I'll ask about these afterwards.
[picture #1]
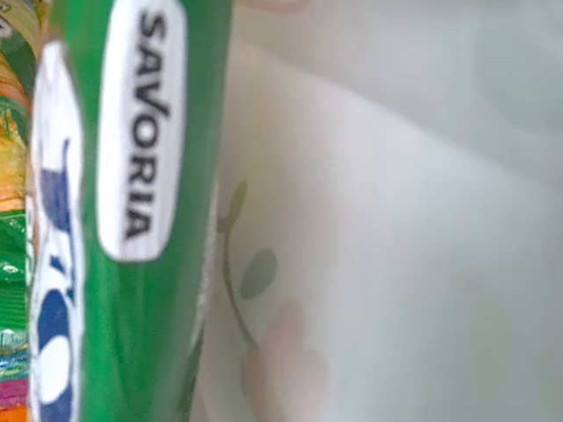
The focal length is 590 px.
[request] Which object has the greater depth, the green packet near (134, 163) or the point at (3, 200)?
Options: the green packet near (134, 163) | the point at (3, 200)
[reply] the point at (3, 200)
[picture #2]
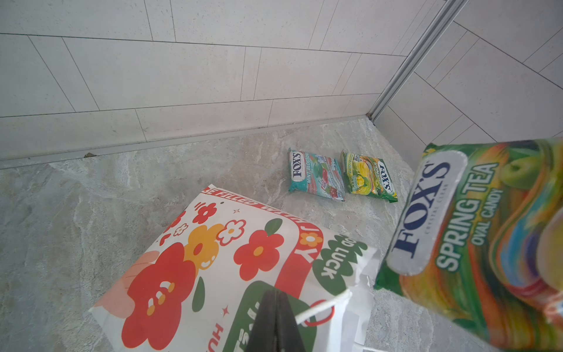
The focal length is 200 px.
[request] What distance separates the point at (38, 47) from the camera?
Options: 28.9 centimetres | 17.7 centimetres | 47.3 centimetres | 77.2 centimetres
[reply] 28.9 centimetres
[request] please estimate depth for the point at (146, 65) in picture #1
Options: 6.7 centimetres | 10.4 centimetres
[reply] 6.7 centimetres
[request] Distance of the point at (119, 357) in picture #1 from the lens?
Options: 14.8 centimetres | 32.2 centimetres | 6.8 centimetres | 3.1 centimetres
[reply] 6.8 centimetres
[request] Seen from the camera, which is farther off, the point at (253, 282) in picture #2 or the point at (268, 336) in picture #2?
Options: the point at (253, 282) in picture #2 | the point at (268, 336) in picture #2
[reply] the point at (253, 282) in picture #2
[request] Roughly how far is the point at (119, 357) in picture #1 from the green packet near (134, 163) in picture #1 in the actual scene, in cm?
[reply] 2.2 centimetres.
